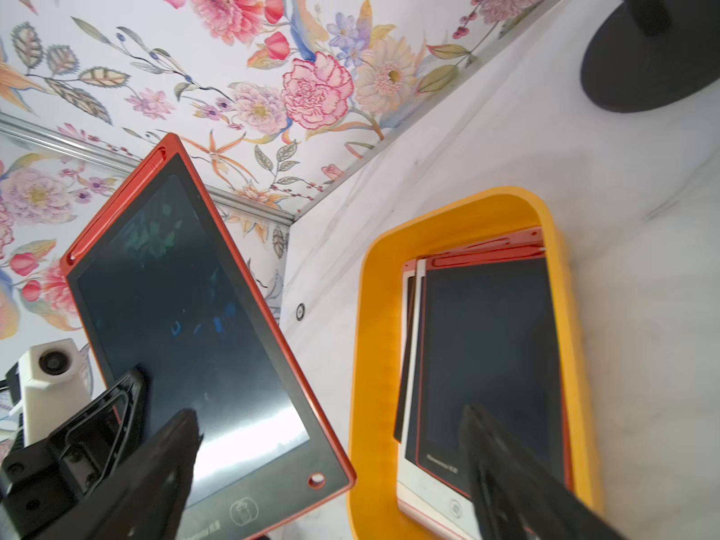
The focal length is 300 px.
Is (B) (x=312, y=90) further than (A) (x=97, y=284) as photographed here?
Yes

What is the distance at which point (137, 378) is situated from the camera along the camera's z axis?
17.8cm

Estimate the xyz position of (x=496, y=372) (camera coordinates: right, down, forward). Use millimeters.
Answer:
(124, 89, 303)

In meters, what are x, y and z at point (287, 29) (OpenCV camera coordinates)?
(-0.109, -0.334, 0.429)

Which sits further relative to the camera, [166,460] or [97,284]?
[97,284]

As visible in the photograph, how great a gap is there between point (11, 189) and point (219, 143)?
45.0 cm

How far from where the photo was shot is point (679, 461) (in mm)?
237

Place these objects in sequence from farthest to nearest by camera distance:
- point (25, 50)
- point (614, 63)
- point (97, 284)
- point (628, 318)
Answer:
point (25, 50) → point (614, 63) → point (628, 318) → point (97, 284)

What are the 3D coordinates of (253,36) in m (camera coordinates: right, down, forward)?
(-0.166, -0.335, 0.436)

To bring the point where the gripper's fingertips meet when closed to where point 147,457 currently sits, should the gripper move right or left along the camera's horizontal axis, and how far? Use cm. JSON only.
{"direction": "left", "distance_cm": 4.1}

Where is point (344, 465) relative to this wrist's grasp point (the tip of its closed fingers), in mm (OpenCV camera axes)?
(2, 41, 54)

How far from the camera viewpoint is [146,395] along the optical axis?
18.2 cm

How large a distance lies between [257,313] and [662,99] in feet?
1.175

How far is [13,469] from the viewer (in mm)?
161

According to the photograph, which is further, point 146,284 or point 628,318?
point 628,318

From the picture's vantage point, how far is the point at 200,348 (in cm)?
17.1

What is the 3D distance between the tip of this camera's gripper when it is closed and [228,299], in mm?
101

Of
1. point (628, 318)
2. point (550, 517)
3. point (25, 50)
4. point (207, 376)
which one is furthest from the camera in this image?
point (25, 50)

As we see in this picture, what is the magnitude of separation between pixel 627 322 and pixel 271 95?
0.574 m

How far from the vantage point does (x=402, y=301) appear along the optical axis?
452mm

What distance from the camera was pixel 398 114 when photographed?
0.572 m

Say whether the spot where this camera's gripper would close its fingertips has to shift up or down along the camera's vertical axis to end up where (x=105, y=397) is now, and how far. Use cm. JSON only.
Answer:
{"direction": "down", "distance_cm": 3.0}

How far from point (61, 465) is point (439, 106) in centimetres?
57.8

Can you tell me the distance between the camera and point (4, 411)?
505 millimetres

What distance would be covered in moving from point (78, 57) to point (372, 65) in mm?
505

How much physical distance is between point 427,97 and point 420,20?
0.128 metres

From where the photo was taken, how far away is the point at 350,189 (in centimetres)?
67.0
